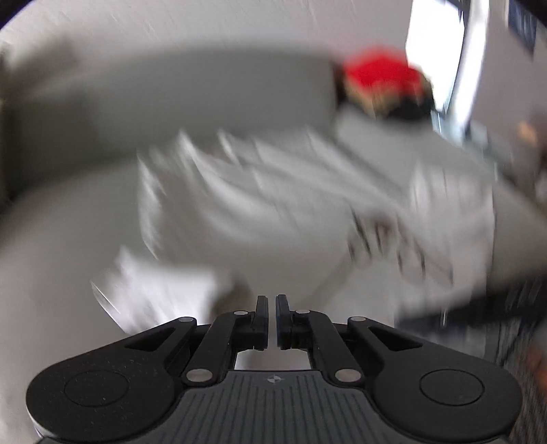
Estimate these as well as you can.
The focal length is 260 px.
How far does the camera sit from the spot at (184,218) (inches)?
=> Close to 10.2 in.
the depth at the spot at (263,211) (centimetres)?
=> Depth: 27.2 cm.
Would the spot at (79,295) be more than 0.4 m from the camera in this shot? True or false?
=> False.
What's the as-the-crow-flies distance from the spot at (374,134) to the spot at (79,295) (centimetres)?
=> About 54.8 cm apart.
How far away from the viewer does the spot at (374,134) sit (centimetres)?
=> About 46.8 cm.
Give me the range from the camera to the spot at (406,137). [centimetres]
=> I'd estimate 42.2 cm.
